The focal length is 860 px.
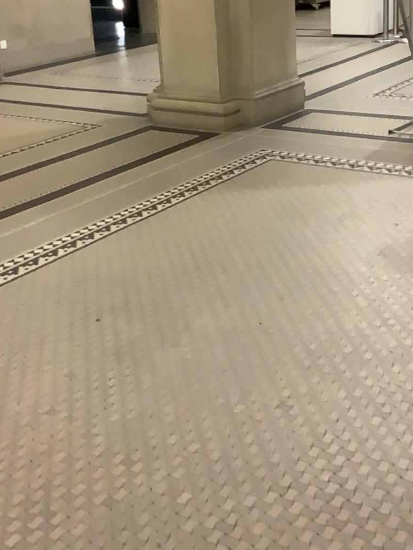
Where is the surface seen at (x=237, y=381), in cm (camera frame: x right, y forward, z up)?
(10, 294, -35)

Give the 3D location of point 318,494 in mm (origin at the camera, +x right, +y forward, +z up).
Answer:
(299, 2378, -582)

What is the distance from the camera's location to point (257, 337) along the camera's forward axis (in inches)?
127

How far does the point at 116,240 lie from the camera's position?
425cm

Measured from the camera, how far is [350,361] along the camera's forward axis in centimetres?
301

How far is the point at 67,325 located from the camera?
135 inches

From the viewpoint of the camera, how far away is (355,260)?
3.82 meters

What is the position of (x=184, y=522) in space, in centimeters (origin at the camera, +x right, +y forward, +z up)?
(-5, 231, -63)

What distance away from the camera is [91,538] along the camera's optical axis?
2.28 metres

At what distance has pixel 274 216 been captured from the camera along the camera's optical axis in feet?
14.5

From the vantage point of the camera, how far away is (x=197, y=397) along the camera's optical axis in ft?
9.40

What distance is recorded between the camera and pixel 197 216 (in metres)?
4.48
